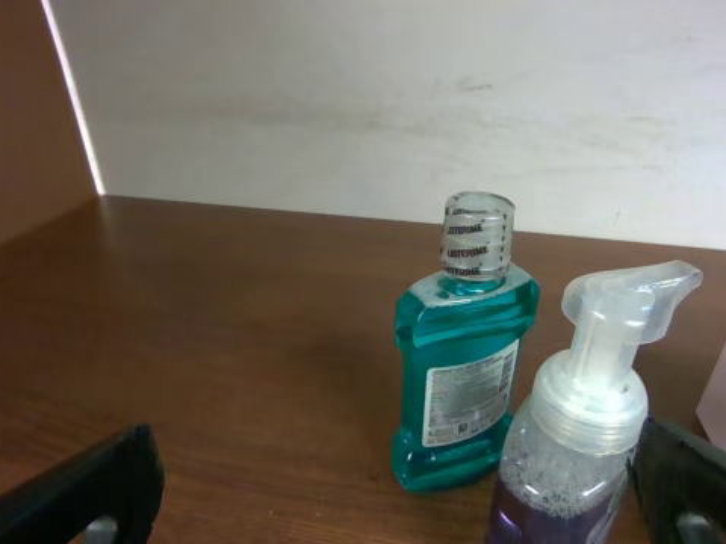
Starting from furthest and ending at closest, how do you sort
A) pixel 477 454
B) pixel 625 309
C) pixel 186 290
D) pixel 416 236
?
pixel 416 236 → pixel 186 290 → pixel 477 454 → pixel 625 309

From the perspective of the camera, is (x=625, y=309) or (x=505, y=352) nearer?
(x=625, y=309)

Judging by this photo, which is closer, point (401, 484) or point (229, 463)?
point (401, 484)

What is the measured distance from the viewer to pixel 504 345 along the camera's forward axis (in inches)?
9.49

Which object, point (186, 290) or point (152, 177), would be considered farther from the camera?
point (152, 177)

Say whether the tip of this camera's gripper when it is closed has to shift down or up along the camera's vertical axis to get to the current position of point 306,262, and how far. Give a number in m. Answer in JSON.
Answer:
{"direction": "up", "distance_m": 0.045}

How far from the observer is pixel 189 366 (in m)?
0.395

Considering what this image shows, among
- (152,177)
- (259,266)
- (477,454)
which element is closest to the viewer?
(477,454)

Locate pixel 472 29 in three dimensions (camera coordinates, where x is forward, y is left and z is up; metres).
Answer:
(0.521, -0.119, 0.262)

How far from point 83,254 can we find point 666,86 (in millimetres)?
662

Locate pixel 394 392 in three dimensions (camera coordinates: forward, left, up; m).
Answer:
(0.361, -0.024, -0.089)

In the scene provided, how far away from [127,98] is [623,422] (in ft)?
2.275

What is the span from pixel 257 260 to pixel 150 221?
0.631 feet

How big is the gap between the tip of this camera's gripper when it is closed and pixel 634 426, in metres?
0.117

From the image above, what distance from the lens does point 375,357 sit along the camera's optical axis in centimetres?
39.8

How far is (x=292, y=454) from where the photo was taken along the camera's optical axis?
31.5 cm

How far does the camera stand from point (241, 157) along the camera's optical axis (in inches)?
25.93

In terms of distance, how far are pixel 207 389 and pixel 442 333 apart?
21.8cm

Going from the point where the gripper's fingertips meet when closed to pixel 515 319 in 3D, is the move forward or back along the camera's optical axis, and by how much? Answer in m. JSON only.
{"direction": "forward", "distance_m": 0.139}

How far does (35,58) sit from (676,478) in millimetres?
763

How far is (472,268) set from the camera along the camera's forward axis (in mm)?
216

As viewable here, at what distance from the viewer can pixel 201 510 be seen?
0.927ft

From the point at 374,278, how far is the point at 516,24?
309 mm

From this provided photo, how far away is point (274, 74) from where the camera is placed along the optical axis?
0.599 m

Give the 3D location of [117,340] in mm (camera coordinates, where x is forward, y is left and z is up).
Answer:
(429, 205, -58)

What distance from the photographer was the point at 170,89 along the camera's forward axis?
2.105 feet

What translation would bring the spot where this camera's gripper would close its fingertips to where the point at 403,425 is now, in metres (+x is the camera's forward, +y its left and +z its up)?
(0.175, -0.016, -0.051)
